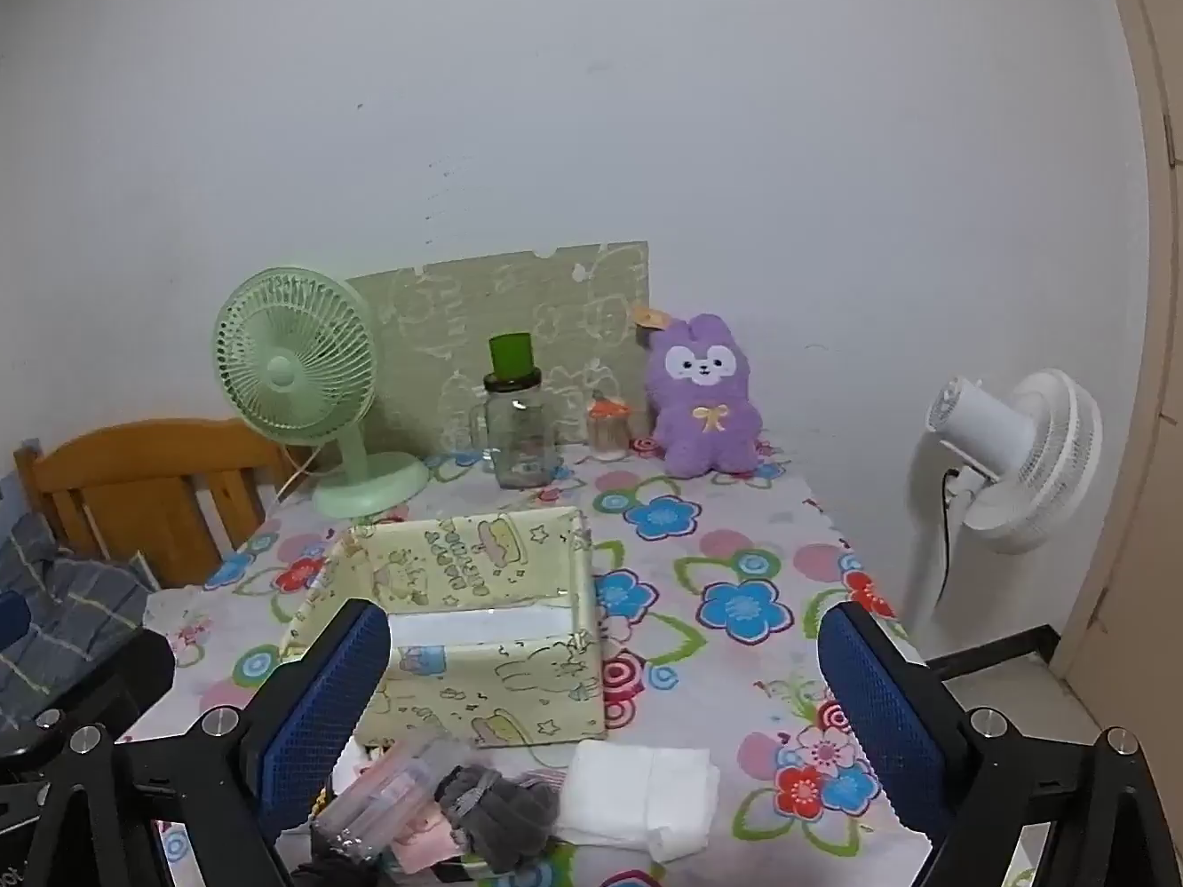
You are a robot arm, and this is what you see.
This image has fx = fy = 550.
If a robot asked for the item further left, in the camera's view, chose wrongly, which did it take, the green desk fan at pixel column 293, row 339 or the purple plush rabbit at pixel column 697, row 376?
The purple plush rabbit.
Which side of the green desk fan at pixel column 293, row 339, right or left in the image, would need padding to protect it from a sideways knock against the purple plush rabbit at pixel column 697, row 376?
Right.
